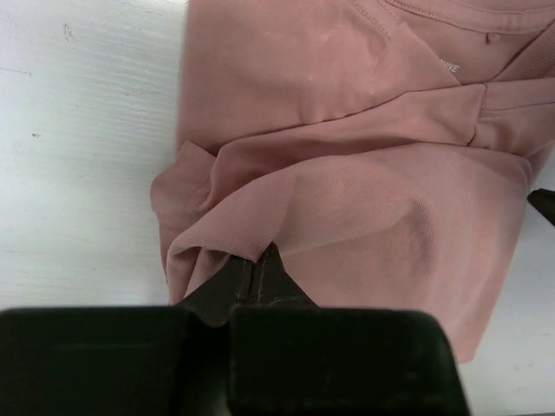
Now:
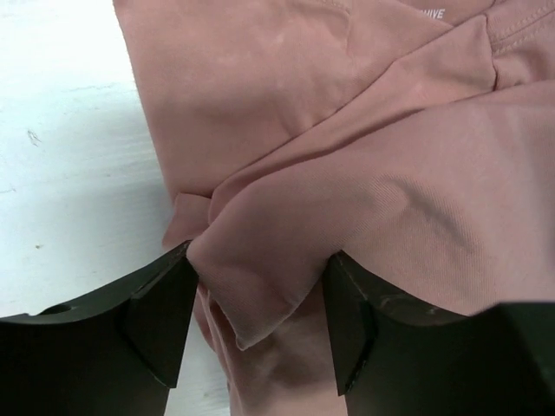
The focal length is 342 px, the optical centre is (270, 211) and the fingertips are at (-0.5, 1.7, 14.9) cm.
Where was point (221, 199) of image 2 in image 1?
[225, 161]
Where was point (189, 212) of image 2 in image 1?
[190, 163]
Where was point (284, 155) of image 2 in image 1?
[291, 137]
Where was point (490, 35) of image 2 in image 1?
[482, 104]
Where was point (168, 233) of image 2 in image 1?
[164, 174]
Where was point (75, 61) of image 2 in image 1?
out of view
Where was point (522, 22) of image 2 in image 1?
[507, 104]
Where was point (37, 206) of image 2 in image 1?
[47, 97]
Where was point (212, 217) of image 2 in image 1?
[214, 176]
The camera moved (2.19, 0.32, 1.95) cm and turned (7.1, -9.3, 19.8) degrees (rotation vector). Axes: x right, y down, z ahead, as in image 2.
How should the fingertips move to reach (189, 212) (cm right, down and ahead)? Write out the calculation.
Same point in image 1: (190, 163)
Lens distortion: small
With the camera's turn undone = (190, 163) rotated by (-7.1, 9.3, -19.8) degrees = (242, 225)
Disparity in x = 242 − 189 = 53 px
Pixels from centre = 242 − 270 = -28 px
Depth = (focal length × move right − pixels from centre × move ahead) / disparity = (342 × 2.19 − (-28) × 1.95) / 53 = (748.98 − (-54.6)) / 53 = 803.58 / 53 = 15.2 cm
Right of the camera = (x − centre x) × depth / focal length = (189 − 270) × 15.2 / 342 = -3.6 cm
Down from the camera = (y − centre y) × depth / focal length = (212 − 211) × 15.2 / 342 = 0.0 cm
From the fingertips = (right, down, depth) − fingertips = (-3.6, 0.0, 15.2) − (-0.5, 1.7, 14.9) = (-3.1, -1.7, 0.3) cm
If I closed now, would that point be between the fingertips? maybe
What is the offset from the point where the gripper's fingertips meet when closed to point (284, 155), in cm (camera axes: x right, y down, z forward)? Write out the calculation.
Same point in image 1: (291, 137)
Lens distortion: small
With the camera's turn undone = (291, 137) rotated by (-7.1, 9.3, -19.8) degrees = (326, 167)
Disparity in x = 326 − 284 = 42 px
Pixels from centre = 326 − 270 = 56 px
Depth = (focal length × move right − pixels from centre × move ahead) / disparity = (342 × 2.19 − 56 × 1.95) / 42 = (748.98 − 109.2) / 42 = 639.78 / 42 = 15.2 cm
Right of the camera = (x − centre x) × depth / focal length = (284 − 270) × 15.2 / 342 = 0.6 cm
Down from the camera = (y − centre y) × depth / focal length = (155 − 211) × 15.2 / 342 = -2.5 cm
From the fingertips = (right, down, depth) − fingertips = (0.6, -2.5, 15.2) − (-0.5, 1.7, 14.9) = (1.1, -4.2, 0.3) cm
If I closed now, would that point be between the fingertips? no
